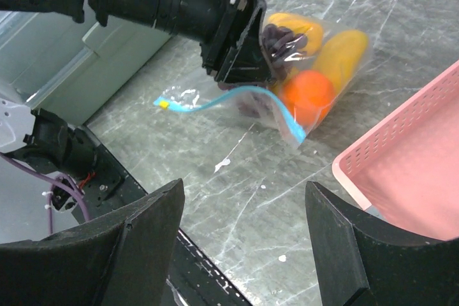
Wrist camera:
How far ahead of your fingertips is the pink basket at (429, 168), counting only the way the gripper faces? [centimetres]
13.5 cm

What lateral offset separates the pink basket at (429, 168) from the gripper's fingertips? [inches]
right 9.2 in

